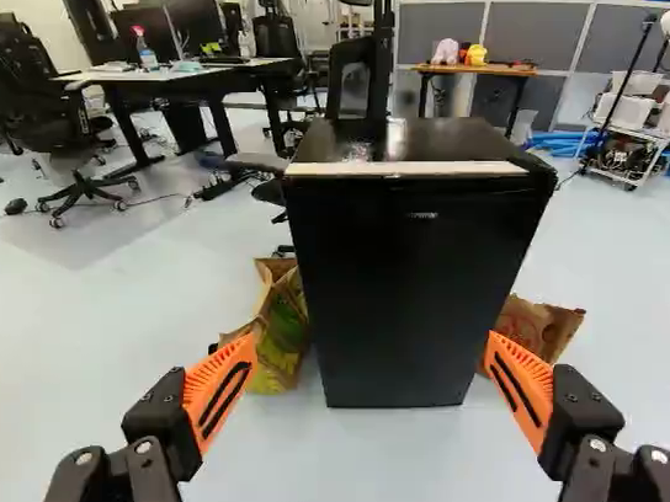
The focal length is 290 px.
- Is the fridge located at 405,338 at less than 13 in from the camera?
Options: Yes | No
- No
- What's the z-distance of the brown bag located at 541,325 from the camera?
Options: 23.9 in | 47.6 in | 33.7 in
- 33.7 in
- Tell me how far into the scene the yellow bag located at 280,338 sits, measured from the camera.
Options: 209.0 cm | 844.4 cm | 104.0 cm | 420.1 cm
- 104.0 cm
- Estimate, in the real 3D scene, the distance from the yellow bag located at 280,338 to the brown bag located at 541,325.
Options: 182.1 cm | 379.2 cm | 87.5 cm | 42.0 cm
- 87.5 cm
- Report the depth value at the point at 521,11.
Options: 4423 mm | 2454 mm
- 2454 mm
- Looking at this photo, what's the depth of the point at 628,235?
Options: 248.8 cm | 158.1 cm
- 158.1 cm
